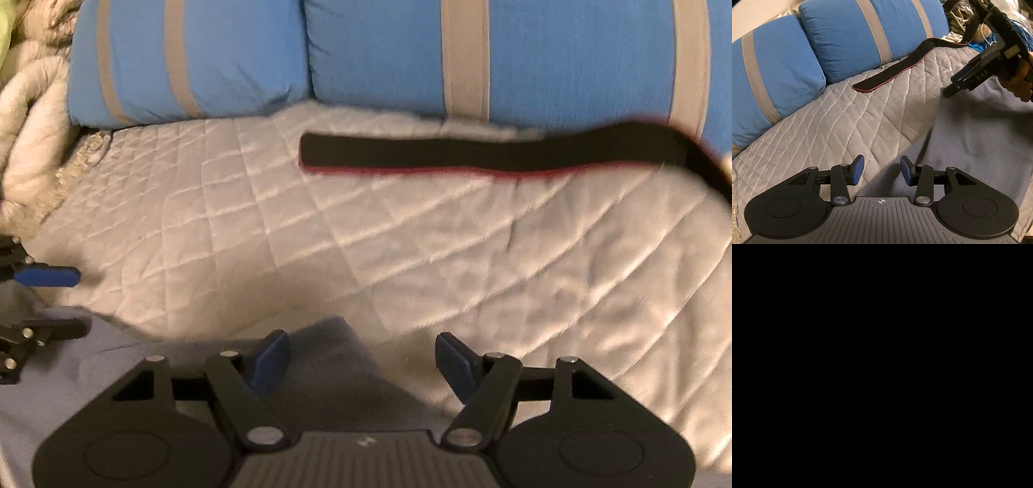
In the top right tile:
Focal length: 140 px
> Work out whether pixel (922, 91) or pixel (896, 15) is the more distant one.
pixel (896, 15)
> For this photo, is pixel (874, 38) or pixel (898, 56) closer to the camera?
pixel (874, 38)
> pixel (852, 147) further from lens than pixel (937, 142)
Answer yes or no.
yes
